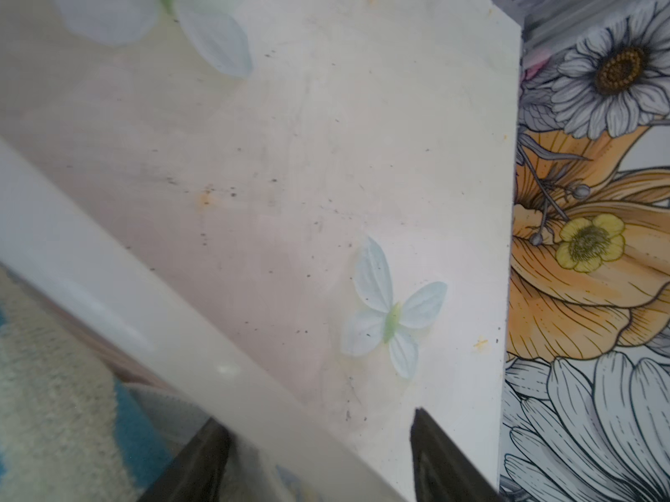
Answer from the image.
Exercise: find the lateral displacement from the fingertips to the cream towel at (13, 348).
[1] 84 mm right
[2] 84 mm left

[2]

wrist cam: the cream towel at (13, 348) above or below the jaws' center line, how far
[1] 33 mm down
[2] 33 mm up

[2]

